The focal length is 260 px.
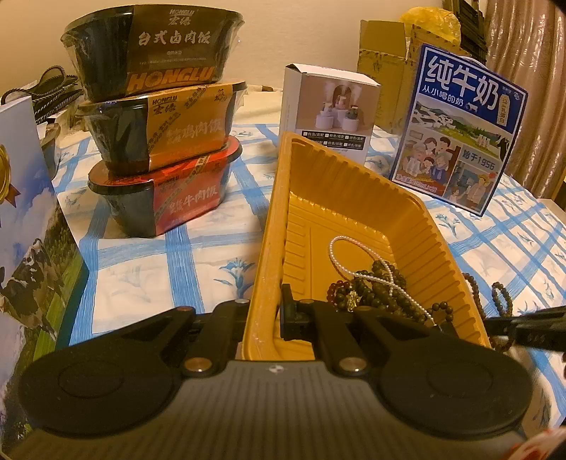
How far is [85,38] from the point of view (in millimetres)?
142

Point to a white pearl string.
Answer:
(345, 253)

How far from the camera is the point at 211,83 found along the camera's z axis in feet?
0.860

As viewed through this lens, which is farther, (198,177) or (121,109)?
(198,177)

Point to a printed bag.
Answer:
[24,230]

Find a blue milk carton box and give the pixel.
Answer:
[460,131]

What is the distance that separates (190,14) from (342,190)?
0.264m

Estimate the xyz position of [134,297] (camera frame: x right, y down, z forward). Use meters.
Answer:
(-0.139, 0.072, 0.226)

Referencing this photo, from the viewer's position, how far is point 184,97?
0.745 ft

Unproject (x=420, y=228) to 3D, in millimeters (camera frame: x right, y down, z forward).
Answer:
(179, 5, 291)

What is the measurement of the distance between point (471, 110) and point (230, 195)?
0.447 meters

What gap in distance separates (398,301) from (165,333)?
0.752ft

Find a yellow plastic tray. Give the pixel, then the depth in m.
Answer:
[353, 177], 0.309 m

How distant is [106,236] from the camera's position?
0.288 metres

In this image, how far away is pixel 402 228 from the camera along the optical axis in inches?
12.61

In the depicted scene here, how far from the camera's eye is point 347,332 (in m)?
0.075

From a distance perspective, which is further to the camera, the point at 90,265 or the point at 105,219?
the point at 105,219

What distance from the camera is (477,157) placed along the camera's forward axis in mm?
376

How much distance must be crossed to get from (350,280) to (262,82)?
108.2 centimetres

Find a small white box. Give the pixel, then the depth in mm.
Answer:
[329,106], 363 mm

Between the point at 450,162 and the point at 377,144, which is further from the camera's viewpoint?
the point at 377,144

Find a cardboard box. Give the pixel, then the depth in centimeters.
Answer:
(385,53), 70.8 centimeters

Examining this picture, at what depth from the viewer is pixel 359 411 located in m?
0.042
